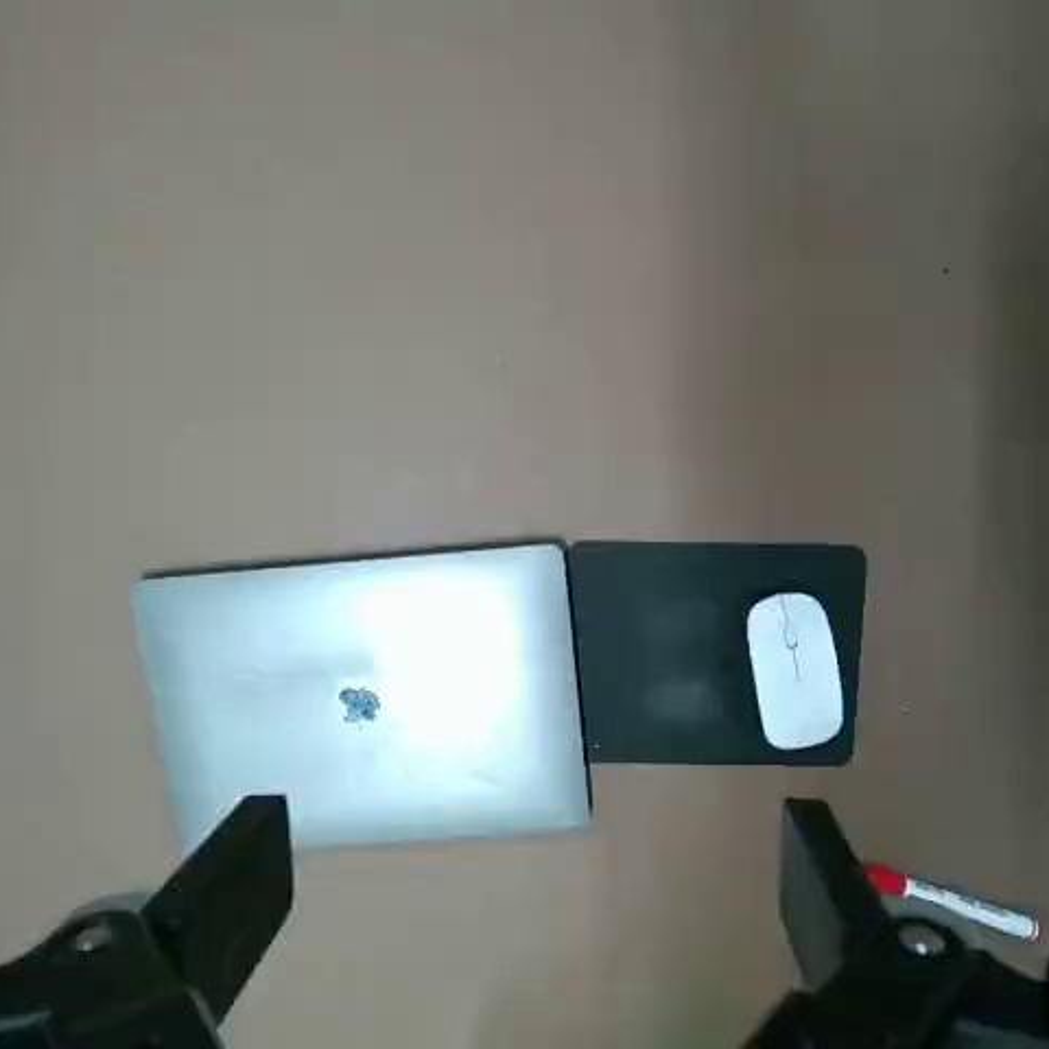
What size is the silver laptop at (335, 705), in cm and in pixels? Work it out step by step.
Real size ~ 30.1 cm
Edge pixels: (157, 720), (575, 685)
Apparent size = sqrt((575 - 157)**2 + (720 - 685)**2) = 419 px
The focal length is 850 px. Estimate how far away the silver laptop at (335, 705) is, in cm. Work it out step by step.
Depth = focal length * real size / apparent size = 850 * 30.1 / 419 = 61.1 cm
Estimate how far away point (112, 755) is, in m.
0.620
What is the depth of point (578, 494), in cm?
58.5
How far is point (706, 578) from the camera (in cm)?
59.3
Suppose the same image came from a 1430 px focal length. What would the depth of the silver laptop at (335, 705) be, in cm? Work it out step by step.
Depth = focal length * real size / apparent size = 1430 * 30.1 / 419 = 102.7 cm
